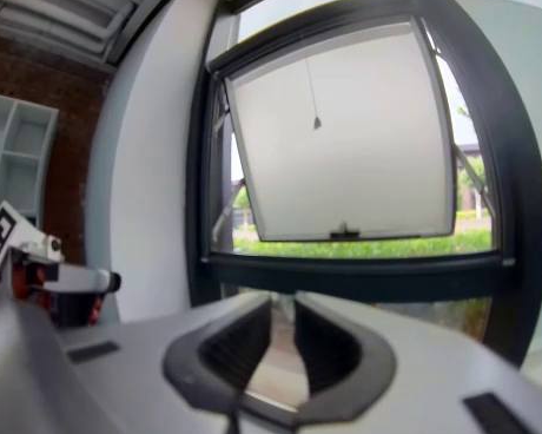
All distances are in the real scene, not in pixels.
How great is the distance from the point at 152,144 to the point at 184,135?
5.77 inches

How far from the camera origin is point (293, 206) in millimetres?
750

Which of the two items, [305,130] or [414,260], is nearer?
[414,260]

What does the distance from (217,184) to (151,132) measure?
0.304m

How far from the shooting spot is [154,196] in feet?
1.667

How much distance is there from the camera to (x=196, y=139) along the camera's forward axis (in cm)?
60.7

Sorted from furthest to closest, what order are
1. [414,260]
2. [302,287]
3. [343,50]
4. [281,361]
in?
1. [281,361]
2. [343,50]
3. [302,287]
4. [414,260]

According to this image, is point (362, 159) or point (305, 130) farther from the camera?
point (305, 130)

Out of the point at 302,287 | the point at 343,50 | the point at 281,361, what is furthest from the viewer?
the point at 281,361

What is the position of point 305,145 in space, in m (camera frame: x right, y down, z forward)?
(0.134, -0.276, 0.649)

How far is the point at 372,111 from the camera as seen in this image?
0.497 m

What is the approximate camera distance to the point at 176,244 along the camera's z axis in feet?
1.871

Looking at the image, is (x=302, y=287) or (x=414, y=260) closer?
(x=414, y=260)

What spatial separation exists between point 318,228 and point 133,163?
2.290ft

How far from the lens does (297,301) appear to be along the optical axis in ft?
0.317

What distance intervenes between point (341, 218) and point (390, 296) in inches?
15.24

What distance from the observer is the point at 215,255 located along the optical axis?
0.580 m

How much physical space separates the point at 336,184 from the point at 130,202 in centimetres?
68.6

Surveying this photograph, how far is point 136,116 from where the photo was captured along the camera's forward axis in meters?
0.433

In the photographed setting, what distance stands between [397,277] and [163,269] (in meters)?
0.641

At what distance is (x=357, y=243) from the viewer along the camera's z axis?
0.627 m

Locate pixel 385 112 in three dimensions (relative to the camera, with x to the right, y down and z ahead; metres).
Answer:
(0.387, -0.351, 0.478)

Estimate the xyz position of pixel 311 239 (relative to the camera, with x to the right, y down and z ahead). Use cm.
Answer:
(16.8, 9.6, 72.3)
